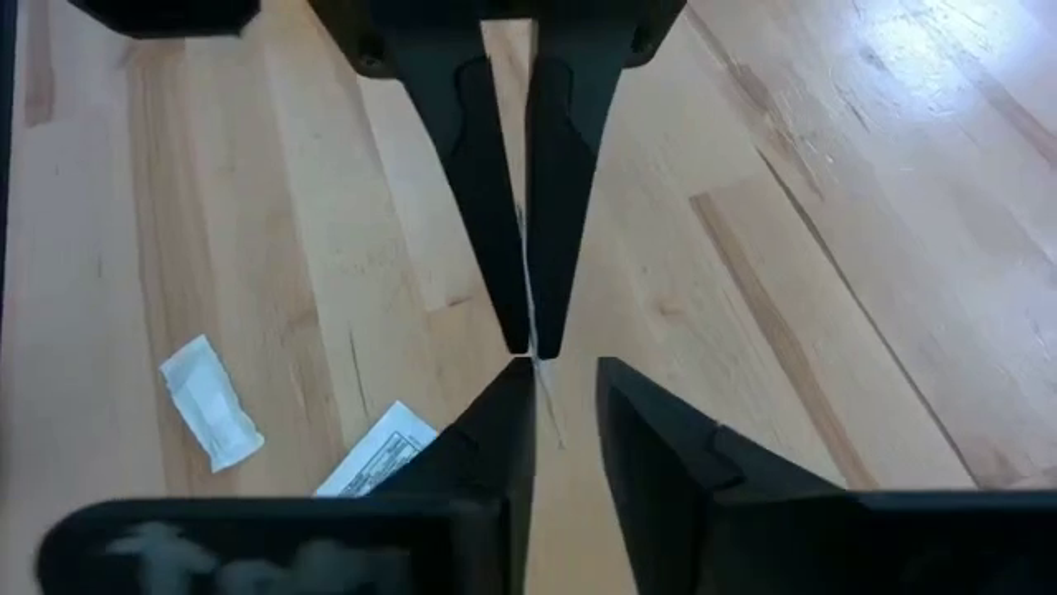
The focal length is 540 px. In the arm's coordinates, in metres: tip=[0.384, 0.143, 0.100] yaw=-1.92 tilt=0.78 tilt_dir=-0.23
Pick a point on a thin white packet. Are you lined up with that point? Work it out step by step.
Thin white packet: pixel (529, 314)
Going straight down, the gripper lands at: (587, 458)
Error right in the picture ~ -0.008 m
Error up in the picture ~ 0.011 m
Picture right, in the arm's axes = (cos(yaw), sin(yaw)) = (cos(-1.92), sin(-1.92)) = (-0.342, -0.940)
Picture up, in the arm's axes = (-sin(yaw), cos(yaw)) = (0.940, -0.342)
Move = error right * picture right + error up * picture up = -0.008 * (-0.342, -0.940) + 0.011 * (0.940, -0.342) = (0.013, 0.004) m
New position = tip + move = (0.384, 0.143) + (0.013, 0.004) = (0.397, 0.147) m
Distance to move = sqrt(0.013**2 + 0.004**2) = 0.014 m
Lined up (within 0.02 m)? 0.014 < 0.02, so yes
